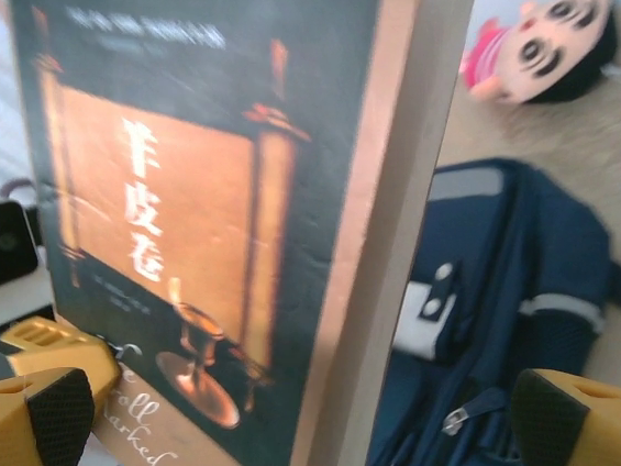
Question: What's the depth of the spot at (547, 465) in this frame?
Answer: 8.3 centimetres

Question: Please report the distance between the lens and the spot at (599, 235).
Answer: 32.2 centimetres

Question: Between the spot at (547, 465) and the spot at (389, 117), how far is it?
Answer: 7.2 centimetres

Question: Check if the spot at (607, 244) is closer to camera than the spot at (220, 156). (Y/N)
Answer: N

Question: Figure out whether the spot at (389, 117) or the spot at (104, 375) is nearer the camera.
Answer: the spot at (389, 117)

